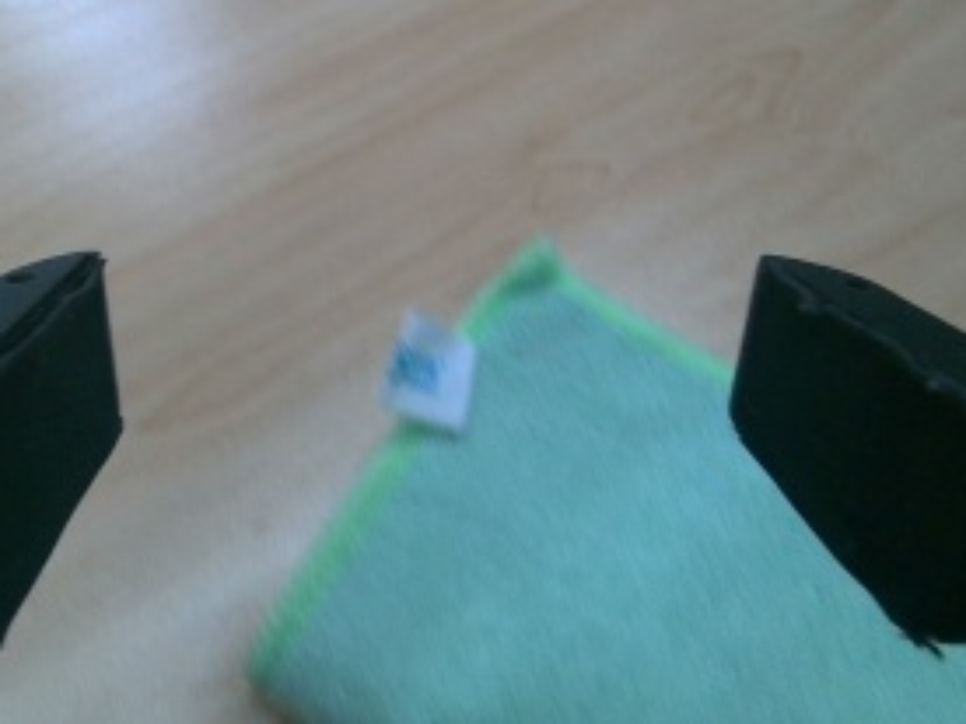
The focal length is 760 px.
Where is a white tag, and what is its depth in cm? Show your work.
Location: (425, 386)
Opposite edges: (394, 360), (471, 384)
Span in pixels = √((471 - 394)² + (384 - 360)²) = 81 px
True span ≈ 2.0 cm
Distance = focal length × true span / span in pixels = 760 × 2.0 / 81 = 18.8 cm
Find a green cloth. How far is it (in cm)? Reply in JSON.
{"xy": [572, 571], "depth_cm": 16.7}
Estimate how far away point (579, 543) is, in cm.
17.1
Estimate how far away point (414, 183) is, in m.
0.230
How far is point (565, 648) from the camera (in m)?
0.158
